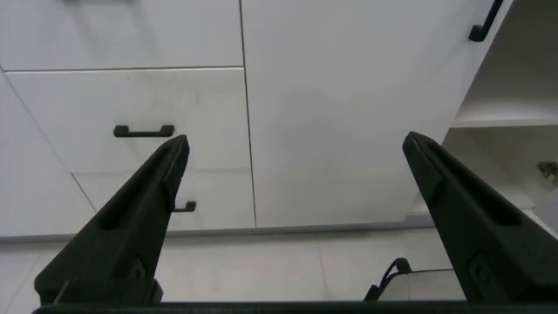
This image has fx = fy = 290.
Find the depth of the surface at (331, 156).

About 0.59 metres from the camera.

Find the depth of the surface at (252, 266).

About 0.76 metres from the camera.

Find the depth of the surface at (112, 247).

About 0.07 metres from the camera.

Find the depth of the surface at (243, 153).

About 0.57 metres from the camera.

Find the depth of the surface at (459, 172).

About 0.10 metres from the camera.

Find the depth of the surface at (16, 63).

About 0.43 metres from the camera.

